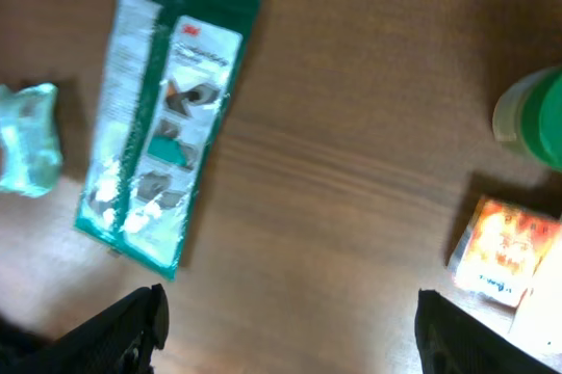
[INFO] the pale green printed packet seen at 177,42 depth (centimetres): 30.3
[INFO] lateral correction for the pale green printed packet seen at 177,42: left
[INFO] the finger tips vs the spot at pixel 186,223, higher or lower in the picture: lower
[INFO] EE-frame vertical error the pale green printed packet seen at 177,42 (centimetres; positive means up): +6.4
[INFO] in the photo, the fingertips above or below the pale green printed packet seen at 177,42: below
